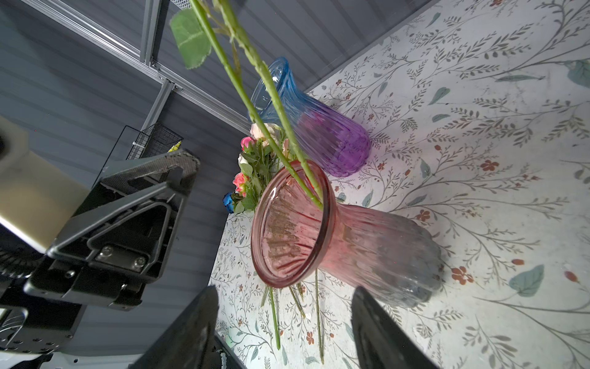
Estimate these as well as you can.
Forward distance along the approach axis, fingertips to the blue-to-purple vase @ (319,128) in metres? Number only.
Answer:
0.268
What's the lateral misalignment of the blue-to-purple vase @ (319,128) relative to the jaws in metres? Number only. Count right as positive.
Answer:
0.059
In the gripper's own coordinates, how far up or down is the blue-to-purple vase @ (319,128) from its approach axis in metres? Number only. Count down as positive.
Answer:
-0.008
